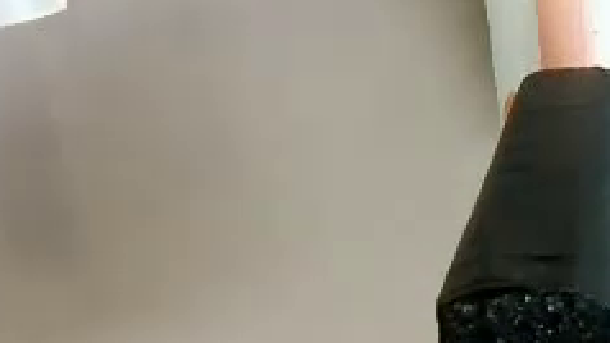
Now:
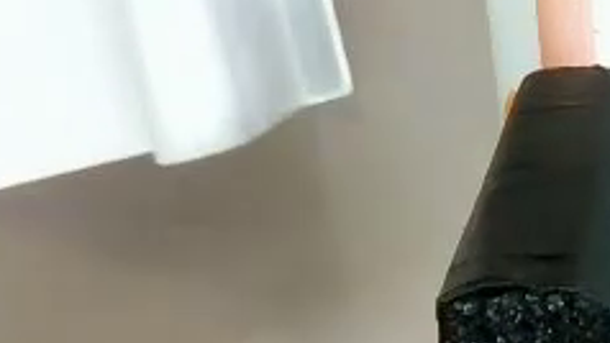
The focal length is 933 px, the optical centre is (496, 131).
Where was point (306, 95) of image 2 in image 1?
[19, 13]
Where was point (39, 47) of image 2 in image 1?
out of view
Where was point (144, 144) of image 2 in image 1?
out of view
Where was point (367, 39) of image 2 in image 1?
out of view
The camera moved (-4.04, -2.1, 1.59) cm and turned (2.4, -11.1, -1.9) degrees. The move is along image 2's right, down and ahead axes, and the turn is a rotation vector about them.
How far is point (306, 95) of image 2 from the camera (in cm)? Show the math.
In image 1: (19, 13)
Lens distortion: too large to triangulate
Estimated depth ≈ 30.7 cm
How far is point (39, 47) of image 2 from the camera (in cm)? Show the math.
In image 1: out of view, so can't triangulate
Estimated depth ≈ 24.7 cm
